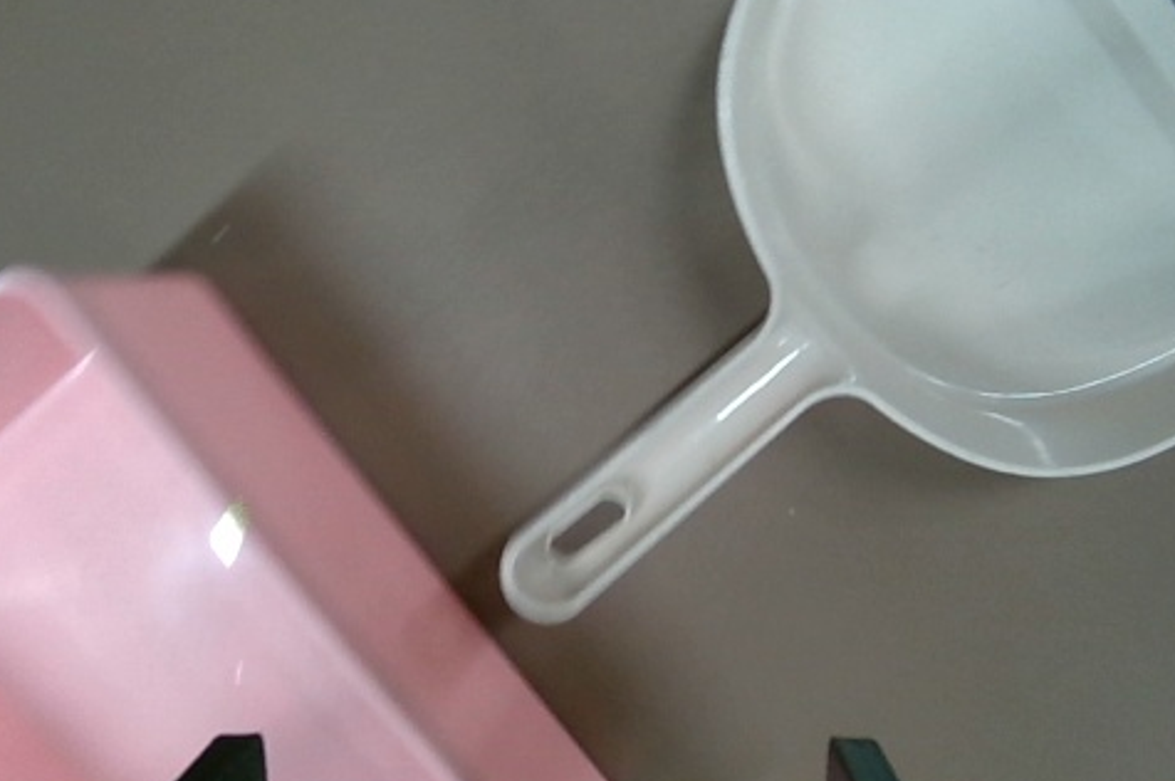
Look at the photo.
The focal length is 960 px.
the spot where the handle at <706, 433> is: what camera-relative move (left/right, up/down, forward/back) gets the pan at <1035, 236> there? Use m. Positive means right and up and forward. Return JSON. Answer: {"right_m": -0.121, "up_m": -0.072, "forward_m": -0.016}
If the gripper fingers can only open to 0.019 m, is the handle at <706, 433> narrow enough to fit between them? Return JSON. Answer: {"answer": false}
